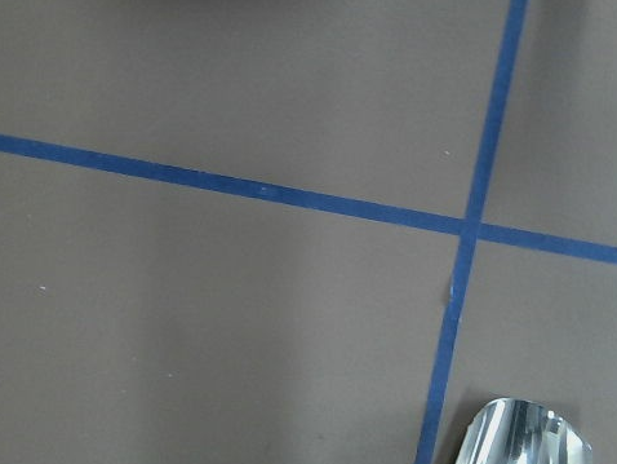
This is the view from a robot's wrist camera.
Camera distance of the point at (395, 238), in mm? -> 346 millimetres or so.
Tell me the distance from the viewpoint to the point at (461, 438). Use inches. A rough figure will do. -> The depth is 14 inches.
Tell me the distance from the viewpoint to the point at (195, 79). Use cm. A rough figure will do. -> 35 centimetres from the camera.
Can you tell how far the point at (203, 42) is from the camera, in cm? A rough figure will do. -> It's roughly 35 centimetres from the lens.
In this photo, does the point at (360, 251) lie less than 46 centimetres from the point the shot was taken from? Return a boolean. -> true
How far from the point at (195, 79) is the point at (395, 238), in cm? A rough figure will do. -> That's roughly 15 centimetres.
